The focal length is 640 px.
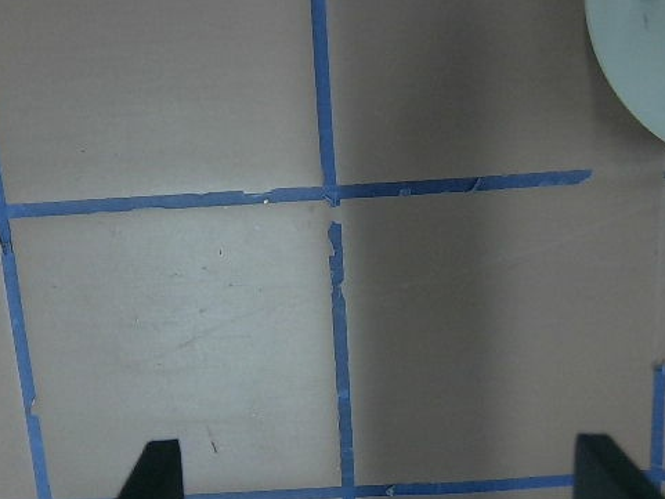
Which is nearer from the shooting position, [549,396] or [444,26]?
[444,26]

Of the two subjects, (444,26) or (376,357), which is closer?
(444,26)

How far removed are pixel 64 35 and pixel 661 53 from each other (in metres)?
0.370

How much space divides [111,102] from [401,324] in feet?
0.858

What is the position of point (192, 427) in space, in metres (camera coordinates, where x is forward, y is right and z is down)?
(0.500, -0.108, 0.137)

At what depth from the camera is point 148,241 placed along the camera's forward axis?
18.27 inches

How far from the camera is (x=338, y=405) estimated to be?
0.495m

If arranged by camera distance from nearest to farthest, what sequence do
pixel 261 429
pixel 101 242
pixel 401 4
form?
1. pixel 401 4
2. pixel 101 242
3. pixel 261 429

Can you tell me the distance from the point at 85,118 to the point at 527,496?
1.442ft

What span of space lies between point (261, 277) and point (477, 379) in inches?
7.09

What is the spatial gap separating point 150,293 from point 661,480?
1.378 ft

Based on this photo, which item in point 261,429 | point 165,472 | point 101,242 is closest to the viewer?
point 165,472

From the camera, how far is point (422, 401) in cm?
49.5

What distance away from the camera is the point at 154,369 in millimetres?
488

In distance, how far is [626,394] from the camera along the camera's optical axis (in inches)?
19.43

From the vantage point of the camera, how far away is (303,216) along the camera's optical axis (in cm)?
46.0

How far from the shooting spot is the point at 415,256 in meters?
0.468

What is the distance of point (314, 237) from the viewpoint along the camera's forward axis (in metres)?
0.464

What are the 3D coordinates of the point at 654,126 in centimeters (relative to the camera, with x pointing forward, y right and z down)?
(39.4, 19.8, -7.6)

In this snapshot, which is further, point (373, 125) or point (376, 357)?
point (376, 357)

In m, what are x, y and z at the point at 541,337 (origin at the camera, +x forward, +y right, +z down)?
(0.482, 0.155, 0.066)

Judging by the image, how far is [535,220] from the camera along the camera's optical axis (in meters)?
0.461

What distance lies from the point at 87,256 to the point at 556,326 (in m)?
0.349
